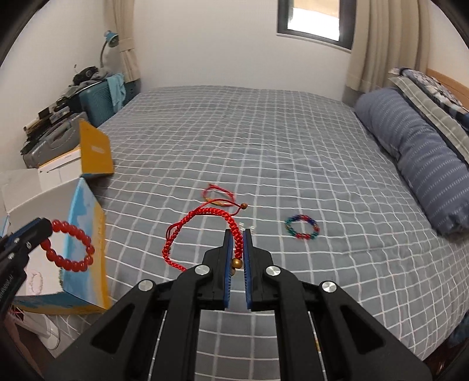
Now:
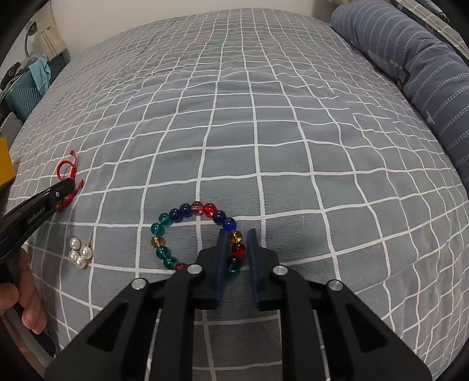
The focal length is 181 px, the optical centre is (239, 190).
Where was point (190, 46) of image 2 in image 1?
[265, 125]
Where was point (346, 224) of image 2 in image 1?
[350, 228]
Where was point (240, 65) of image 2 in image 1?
[301, 153]
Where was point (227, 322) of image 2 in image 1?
[315, 253]
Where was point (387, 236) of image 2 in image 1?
[367, 235]
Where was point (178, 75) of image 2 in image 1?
[267, 151]
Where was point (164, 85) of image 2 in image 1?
[263, 157]
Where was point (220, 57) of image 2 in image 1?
[288, 143]
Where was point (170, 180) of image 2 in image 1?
[287, 207]
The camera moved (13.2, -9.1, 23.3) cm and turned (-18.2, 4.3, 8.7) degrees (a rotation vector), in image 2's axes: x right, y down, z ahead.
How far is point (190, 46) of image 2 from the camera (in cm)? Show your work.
Same point in image 1: (265, 125)
Lens distortion: too large to triangulate
Depth ≈ 36.8 cm
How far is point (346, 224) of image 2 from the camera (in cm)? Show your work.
Same point in image 1: (350, 228)
Lens distortion: too large to triangulate
Depth ≈ 12.6 cm
